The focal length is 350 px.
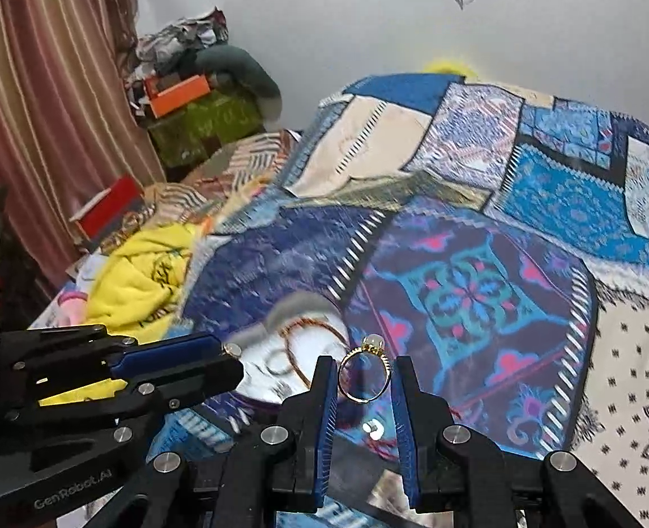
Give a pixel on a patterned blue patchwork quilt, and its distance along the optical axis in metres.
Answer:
[482,259], 0.272 metres

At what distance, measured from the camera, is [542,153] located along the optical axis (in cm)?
50.4

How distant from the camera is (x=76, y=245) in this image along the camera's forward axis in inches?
58.44

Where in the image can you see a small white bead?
(370, 426)

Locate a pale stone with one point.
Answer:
(373, 342)

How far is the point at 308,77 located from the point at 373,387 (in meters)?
1.65

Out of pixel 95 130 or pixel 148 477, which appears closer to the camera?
pixel 148 477

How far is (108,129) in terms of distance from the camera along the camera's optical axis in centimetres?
151.2

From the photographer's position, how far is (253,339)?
0.25 metres

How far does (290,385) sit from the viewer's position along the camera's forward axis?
220mm

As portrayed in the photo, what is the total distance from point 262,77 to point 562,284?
1681 mm

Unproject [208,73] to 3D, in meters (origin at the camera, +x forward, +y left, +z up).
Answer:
(1.402, 0.558, 0.889)

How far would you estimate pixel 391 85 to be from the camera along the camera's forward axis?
688mm

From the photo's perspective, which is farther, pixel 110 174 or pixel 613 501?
pixel 110 174

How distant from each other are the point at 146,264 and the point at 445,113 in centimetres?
62.1

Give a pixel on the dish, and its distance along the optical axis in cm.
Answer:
[285,354], 23.9 cm

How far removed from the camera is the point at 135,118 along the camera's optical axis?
60.77 inches

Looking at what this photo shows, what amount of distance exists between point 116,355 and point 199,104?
62.33 inches

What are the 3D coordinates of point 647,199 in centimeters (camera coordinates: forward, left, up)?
(41.6, -56.7, 12.8)

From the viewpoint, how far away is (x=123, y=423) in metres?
0.10

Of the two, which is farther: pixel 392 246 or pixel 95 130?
pixel 95 130

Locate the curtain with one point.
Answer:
[1, 76]
